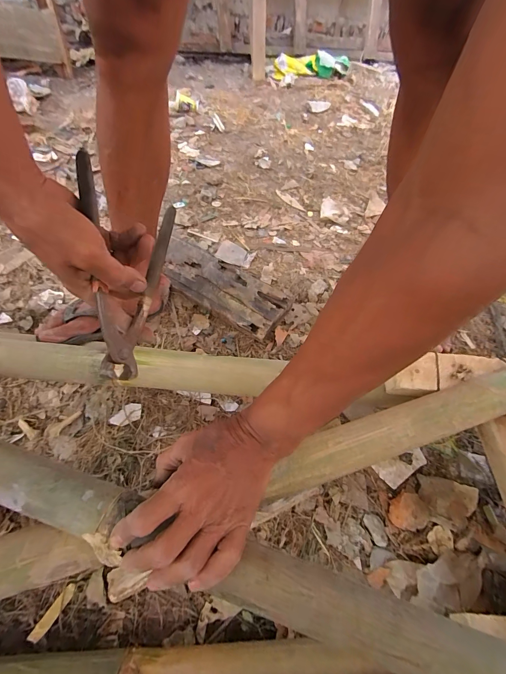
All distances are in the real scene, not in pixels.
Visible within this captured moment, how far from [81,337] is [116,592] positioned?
0.397 metres

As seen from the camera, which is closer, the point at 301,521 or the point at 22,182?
the point at 22,182

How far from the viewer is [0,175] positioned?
243 millimetres

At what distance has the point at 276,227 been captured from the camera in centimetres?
94.2

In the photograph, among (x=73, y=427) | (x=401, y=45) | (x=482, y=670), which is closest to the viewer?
(x=482, y=670)

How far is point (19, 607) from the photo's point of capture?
39.8 cm

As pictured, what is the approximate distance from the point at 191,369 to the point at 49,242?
249 millimetres

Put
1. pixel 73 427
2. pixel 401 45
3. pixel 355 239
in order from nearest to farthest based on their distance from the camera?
pixel 401 45, pixel 73 427, pixel 355 239

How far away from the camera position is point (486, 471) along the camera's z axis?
54.1cm

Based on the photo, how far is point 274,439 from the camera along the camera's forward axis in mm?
310

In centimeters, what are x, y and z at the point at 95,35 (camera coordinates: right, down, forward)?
(-18.9, -36.2, 38.0)

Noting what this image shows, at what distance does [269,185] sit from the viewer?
3.537 ft

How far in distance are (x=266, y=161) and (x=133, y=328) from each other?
3.418 ft

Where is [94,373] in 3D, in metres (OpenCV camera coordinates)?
(-0.228, 0.053, 0.456)

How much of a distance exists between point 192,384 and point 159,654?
30.6 cm

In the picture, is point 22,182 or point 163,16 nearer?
point 22,182

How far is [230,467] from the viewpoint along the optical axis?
295 mm

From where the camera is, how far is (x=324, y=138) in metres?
1.299

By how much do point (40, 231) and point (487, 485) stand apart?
710mm

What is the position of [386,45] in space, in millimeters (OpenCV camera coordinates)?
(803, -1759, 1905)

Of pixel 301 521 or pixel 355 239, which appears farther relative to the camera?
pixel 355 239

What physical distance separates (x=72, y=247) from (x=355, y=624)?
38.0 cm

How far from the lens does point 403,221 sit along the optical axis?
18.3cm
